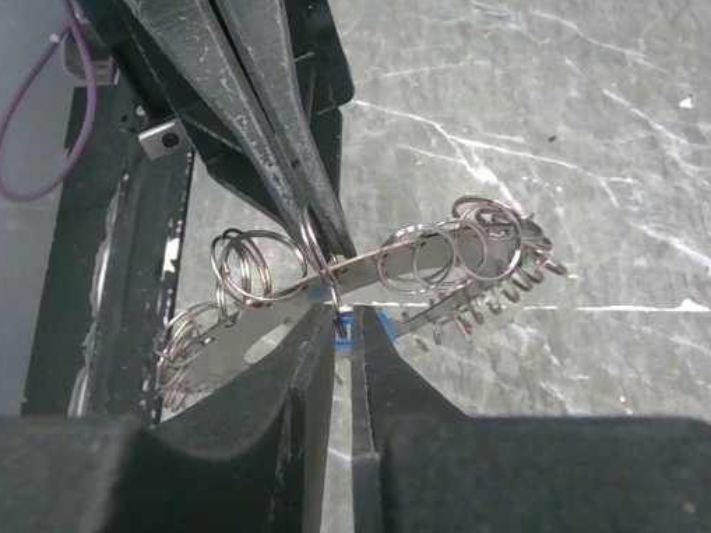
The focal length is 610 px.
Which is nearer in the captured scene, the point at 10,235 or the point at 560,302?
the point at 560,302

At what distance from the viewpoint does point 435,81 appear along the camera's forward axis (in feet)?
1.78

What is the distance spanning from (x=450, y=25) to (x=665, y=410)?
378 millimetres

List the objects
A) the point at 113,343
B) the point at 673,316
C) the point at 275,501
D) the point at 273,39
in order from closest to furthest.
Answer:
the point at 275,501, the point at 273,39, the point at 673,316, the point at 113,343

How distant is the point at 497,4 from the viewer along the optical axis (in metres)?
0.56

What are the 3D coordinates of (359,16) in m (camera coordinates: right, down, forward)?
(0.004, -0.241, 0.571)

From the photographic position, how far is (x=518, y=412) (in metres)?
0.47

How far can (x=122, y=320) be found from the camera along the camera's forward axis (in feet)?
1.71

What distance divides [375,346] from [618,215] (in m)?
0.44

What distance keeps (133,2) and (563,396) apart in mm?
413

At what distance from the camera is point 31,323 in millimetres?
528

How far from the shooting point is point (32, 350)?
1.710ft

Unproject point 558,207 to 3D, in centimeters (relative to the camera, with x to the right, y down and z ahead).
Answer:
(16.9, -5.0, 50.1)

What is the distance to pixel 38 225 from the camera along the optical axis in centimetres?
55.1

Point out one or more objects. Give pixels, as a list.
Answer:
- blue key (383, 318)

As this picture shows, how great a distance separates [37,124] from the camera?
1.896 feet

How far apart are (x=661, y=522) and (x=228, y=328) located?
0.495ft

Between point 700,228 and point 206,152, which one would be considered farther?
point 700,228
